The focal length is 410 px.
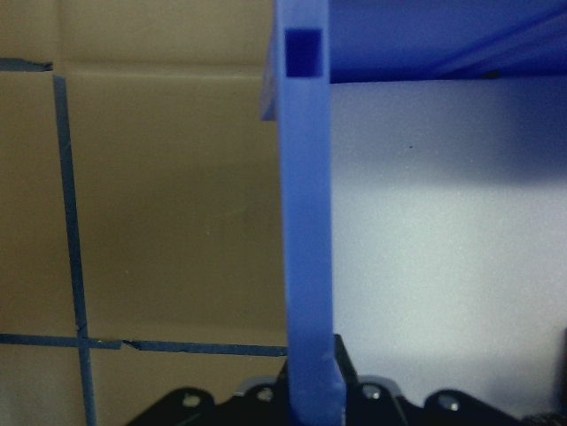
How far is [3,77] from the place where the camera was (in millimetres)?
323

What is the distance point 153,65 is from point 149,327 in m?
0.221

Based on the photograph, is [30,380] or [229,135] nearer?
[229,135]

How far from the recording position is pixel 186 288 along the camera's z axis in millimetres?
354

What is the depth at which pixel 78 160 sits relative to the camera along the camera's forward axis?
335 mm

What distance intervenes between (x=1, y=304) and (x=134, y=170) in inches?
6.98

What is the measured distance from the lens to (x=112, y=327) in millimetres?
364

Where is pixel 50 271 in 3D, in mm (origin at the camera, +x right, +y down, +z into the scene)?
(-206, 51, 355)

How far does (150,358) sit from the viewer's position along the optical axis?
0.369 metres

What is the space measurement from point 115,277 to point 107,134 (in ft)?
0.398

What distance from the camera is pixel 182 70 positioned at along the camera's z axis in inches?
12.51

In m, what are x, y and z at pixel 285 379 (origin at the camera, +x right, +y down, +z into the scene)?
(0.000, 0.050, 0.123)

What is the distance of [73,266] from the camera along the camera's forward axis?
1.161 feet

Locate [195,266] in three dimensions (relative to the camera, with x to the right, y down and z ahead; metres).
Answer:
(-0.078, 0.046, 0.350)

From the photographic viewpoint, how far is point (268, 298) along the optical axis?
1.159ft

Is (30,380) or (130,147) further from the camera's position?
(30,380)

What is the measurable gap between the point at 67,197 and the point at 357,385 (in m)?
0.307

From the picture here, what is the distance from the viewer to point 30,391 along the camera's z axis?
0.381 m

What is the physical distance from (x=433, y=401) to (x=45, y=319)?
0.365m

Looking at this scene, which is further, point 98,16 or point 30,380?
point 30,380

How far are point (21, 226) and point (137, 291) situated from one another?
4.41 inches
